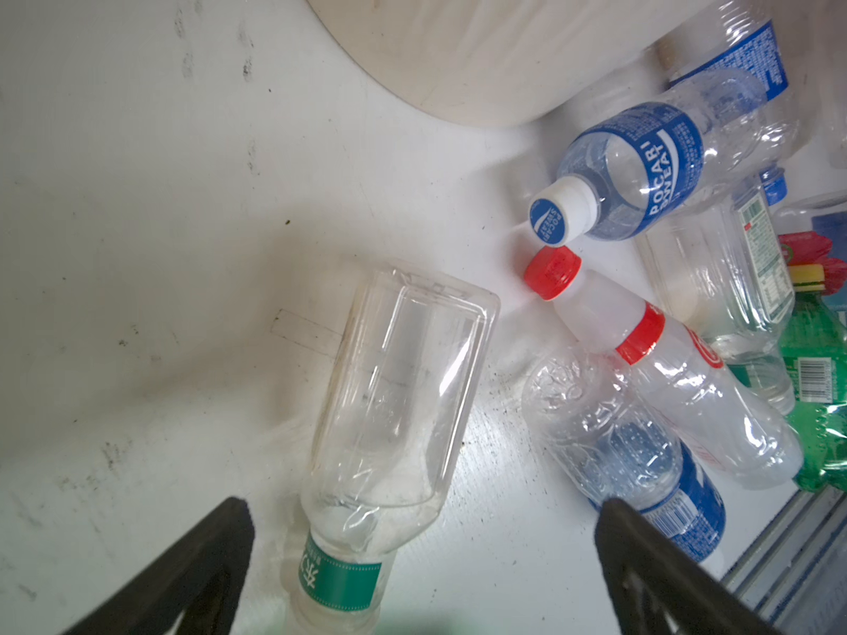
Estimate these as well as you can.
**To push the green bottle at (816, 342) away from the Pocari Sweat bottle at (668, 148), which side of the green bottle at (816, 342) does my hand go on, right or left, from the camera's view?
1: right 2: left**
2

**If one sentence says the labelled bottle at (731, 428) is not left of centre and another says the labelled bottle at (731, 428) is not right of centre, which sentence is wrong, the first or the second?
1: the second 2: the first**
1

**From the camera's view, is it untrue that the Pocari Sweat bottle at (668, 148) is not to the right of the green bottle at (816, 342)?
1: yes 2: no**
2

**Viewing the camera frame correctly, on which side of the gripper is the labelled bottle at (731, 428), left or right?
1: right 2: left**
1

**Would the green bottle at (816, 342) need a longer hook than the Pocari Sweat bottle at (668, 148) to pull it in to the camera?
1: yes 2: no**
1

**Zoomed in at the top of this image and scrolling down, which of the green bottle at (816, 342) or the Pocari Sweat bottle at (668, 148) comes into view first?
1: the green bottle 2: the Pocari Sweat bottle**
2

